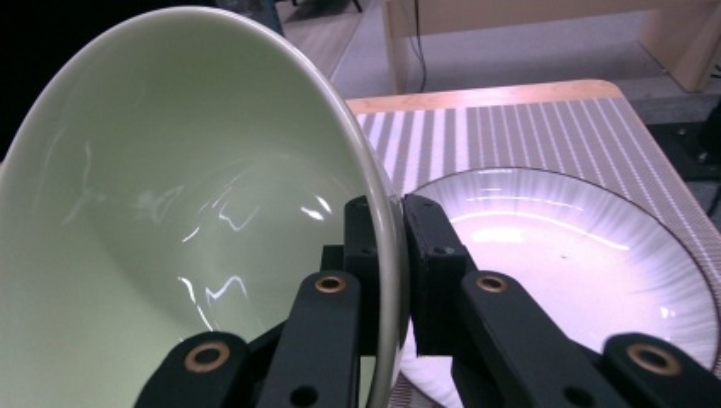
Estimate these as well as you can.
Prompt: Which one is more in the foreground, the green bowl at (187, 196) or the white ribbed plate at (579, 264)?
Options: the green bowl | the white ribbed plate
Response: the green bowl

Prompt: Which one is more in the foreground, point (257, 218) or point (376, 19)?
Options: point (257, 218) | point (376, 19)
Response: point (257, 218)

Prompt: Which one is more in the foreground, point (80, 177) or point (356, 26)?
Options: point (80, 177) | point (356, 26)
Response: point (80, 177)

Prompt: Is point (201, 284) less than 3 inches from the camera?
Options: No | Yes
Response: No

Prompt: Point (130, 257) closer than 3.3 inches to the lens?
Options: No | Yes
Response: No

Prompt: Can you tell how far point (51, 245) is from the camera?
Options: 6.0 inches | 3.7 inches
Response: 6.0 inches

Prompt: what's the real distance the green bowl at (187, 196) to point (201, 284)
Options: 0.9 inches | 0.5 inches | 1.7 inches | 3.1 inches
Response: 1.7 inches

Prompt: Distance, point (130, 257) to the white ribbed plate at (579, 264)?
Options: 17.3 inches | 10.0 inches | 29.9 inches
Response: 10.0 inches

